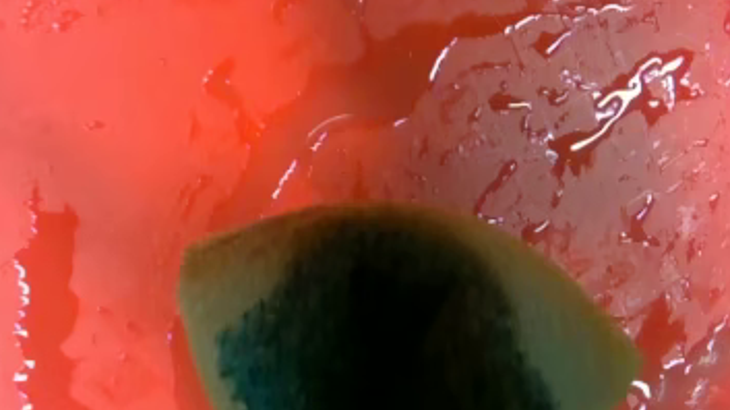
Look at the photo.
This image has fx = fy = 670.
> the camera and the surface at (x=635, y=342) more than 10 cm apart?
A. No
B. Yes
B.
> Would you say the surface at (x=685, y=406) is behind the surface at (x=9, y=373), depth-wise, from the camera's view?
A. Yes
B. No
A.
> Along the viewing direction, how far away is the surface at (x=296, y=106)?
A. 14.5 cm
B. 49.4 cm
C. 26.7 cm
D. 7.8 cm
A.
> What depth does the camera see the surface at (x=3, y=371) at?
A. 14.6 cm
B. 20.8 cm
A.
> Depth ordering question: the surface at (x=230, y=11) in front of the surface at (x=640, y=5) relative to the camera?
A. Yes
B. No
A.
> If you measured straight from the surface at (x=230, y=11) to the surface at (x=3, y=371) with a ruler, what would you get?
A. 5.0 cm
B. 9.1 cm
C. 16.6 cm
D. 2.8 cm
B.
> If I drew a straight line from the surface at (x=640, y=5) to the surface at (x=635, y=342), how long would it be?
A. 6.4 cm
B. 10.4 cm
B.
